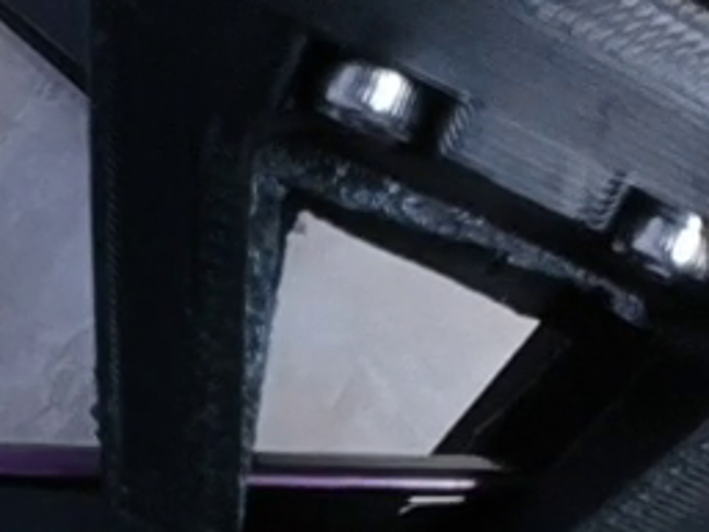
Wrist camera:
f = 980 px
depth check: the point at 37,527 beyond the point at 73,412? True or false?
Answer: False.
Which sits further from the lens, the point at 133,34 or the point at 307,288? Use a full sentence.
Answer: Between the point at 307,288 and the point at 133,34, the greater distance from the camera belongs to the point at 307,288.
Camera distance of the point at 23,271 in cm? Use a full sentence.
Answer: The depth at the point at 23,271 is 23.6 cm.
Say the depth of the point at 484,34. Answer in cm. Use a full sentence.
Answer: The distance between the lens and the point at 484,34 is 5.4 cm.
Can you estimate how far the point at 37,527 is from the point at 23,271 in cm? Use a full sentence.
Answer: The direct distance between the point at 23,271 and the point at 37,527 works out to 16.6 cm.
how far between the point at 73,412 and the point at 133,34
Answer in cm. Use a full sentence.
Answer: A string stretched from the point at 73,412 to the point at 133,34 would measure 17.6 cm.
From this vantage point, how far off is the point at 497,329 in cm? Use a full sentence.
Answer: The point at 497,329 sits 22.0 cm from the camera.
